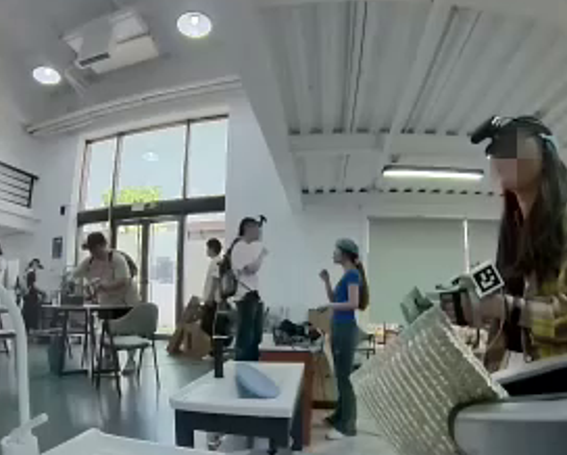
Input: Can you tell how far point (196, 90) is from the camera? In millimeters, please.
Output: 5184mm
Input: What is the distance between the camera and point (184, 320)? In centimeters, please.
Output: 436.9cm
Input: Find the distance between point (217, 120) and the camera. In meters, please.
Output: 5.803m
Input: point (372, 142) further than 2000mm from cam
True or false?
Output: true
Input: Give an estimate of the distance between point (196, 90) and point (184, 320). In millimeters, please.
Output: 3776mm
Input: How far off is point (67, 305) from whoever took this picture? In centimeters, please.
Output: 263.3cm
